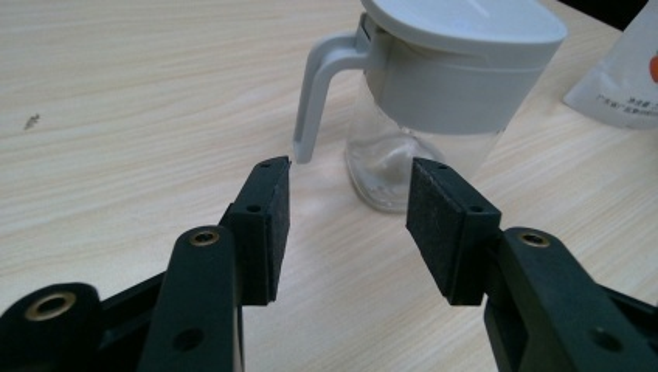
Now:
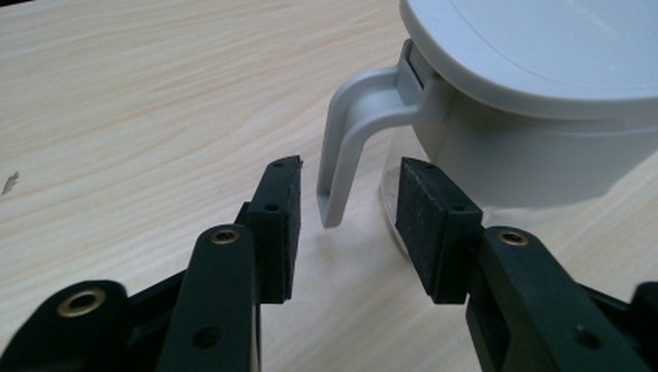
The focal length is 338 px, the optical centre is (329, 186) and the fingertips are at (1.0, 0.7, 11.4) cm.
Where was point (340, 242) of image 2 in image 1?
[307, 184]
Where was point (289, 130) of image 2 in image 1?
[275, 106]
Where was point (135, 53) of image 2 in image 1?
[146, 38]
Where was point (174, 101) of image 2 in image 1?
[179, 76]
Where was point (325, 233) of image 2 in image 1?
[297, 168]
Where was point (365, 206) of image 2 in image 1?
[331, 163]
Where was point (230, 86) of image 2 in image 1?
[228, 69]
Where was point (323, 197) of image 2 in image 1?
[297, 143]
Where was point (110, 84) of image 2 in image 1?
[124, 58]
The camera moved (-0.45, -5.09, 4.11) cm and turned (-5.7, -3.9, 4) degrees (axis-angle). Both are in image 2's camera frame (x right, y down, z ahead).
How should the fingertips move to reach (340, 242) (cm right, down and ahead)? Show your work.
In image 1: (307, 184)
Lens distortion: small
With the camera's turn undone = (307, 184) rotated by (5.7, 3.9, -4) degrees = (329, 151)
Shift in y = 151 − 242 = -91 px
Pixels from centre = 151 − 186 = -35 px
Depth = (focal length × move down − pixels from centre × move ahead) / shift = (338 × (-5.09) − (-35) × 4.11) / (-91) = (-1720.42 − (-143.85)) / (-91) = -1576.57 / (-91) = 17.3 cm
Right of the camera = (x − centre x) × depth / focal length = (340 − 329) × 17.3 / 338 = 0.6 cm
Down from the camera = (y − centre y) × depth / focal length = (242 − 186) × 17.3 / 338 = 2.9 cm
From the fingertips = (right, down, depth) − fingertips = (0.6, 2.9, 17.3) − (1.0, 0.7, 11.4) = (-0.4, 2.2, 5.9) cm
Would the fingertips close on that exact spot? no
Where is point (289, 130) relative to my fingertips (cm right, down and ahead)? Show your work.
In image 1: (275, 106)
Lens distortion: small
With the camera's turn undone = (275, 106) rotated by (5.7, 3.9, -4) degrees = (290, 74)
Shift in y = 74 − 130 = -56 px
Pixels from centre = 74 − 186 = -112 px
Depth = (focal length × move down − pixels from centre × move ahead) / shift = (338 × (-5.09) − (-112) × 4.11) / (-56) = (-1720.42 − (-460.32)) / (-56) = -1260.1 / (-56) = 22.5 cm
Right of the camera = (x − centre x) × depth / focal length = (289 − 329) × 22.5 / 338 = -2.7 cm
Down from the camera = (y − centre y) × depth / focal length = (130 − 186) × 22.5 / 338 = -3.7 cm
From the fingertips = (right, down, depth) − fingertips = (-2.7, -3.7, 22.5) − (1.0, 0.7, 11.4) = (-3.7, -4.4, 11.1) cm
Would the fingertips close on that exact spot? no
